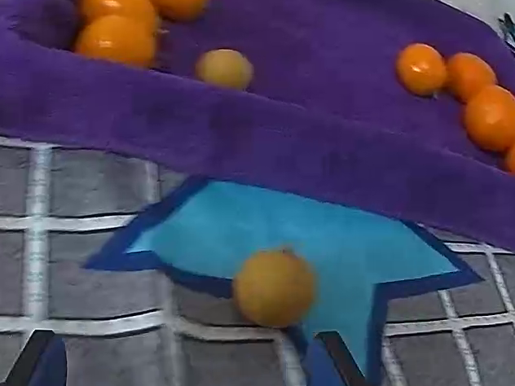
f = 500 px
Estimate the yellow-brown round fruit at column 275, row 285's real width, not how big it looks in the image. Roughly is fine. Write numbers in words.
Three centimetres.
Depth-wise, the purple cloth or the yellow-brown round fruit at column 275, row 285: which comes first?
The yellow-brown round fruit.
